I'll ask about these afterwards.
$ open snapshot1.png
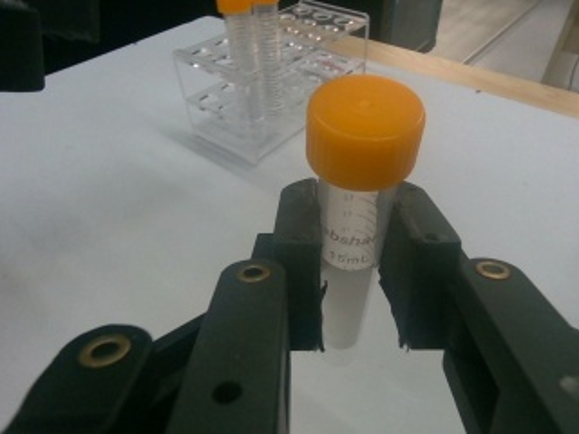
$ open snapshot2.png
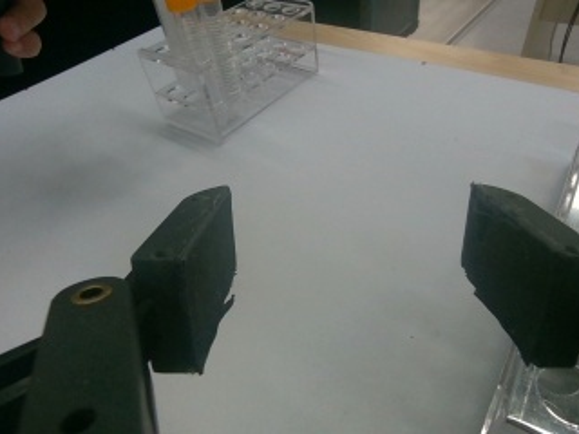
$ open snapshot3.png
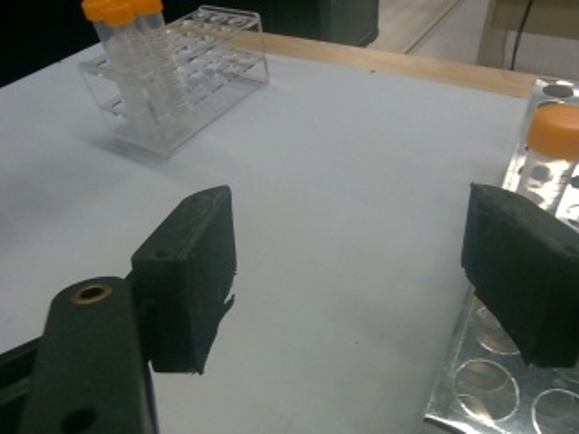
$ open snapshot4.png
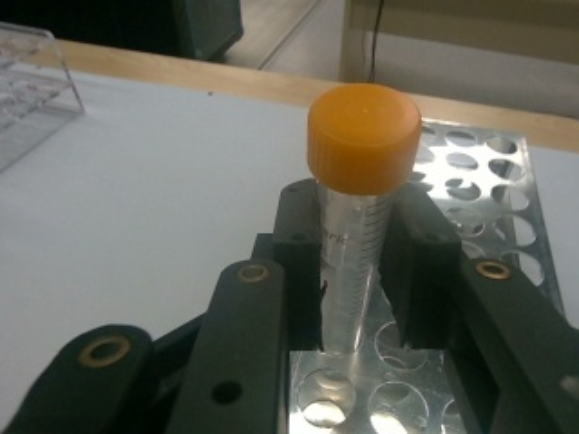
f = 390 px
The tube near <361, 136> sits 57 mm from the camera.
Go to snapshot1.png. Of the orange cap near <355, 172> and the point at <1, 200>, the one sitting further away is the point at <1, 200>.
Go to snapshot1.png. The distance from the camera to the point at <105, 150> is 344 mm.
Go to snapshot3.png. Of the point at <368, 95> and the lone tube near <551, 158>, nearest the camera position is the lone tube near <551, 158>.
